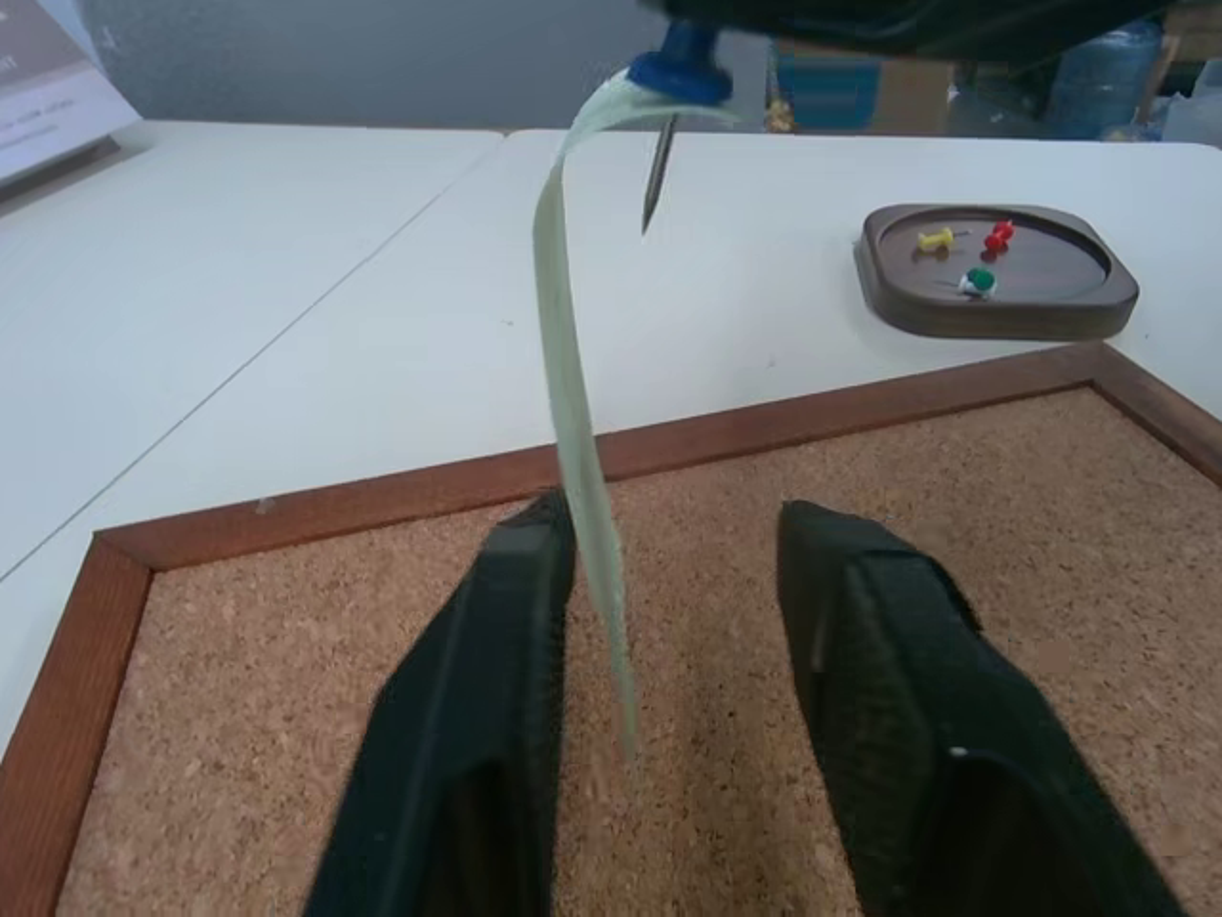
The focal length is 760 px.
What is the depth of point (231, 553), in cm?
18.6
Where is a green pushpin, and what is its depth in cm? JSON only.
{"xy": [978, 281], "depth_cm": 26.5}
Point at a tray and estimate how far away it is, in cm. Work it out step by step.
Location: (898, 285)
Edge pixels: (858, 273), (1127, 273)
Size in the image = 1127 - 858 = 269 px
Actual size: about 9.4 cm
Depth = focal length * actual size / size in the image = 760 * 9.4 / 269 = 26.6 cm
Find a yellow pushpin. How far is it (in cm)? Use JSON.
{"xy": [932, 239], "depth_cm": 29.7}
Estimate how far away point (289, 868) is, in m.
0.128
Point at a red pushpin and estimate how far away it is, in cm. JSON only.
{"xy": [995, 239], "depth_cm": 29.3}
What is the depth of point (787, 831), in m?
0.128
